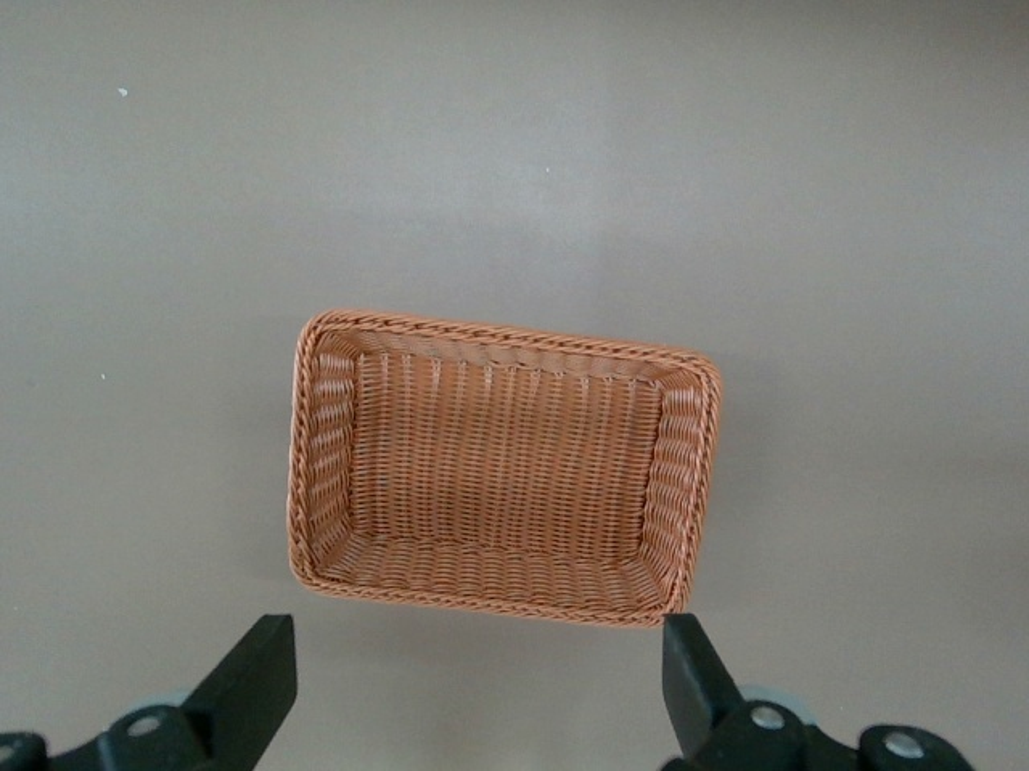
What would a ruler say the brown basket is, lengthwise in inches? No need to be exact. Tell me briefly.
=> My estimate is 13in.
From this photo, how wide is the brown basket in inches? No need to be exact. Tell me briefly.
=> Roughly 10in.
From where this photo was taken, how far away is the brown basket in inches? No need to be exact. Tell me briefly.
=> Approximately 23in.
